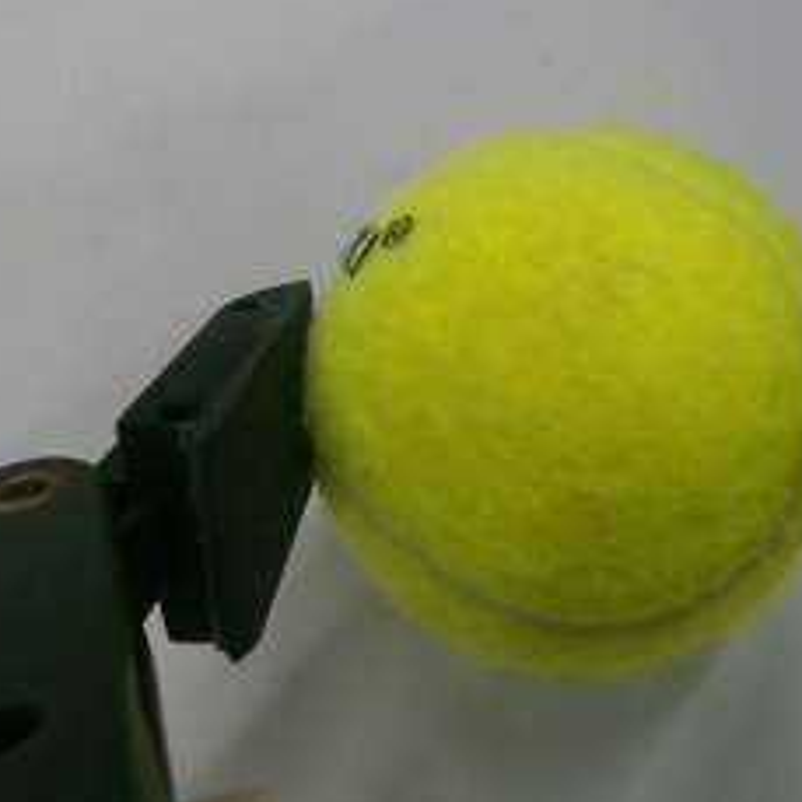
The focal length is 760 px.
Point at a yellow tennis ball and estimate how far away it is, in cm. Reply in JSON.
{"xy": [579, 393], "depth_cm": 8.1}
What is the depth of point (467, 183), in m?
0.09
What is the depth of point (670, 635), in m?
0.09
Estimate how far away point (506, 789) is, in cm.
11.5
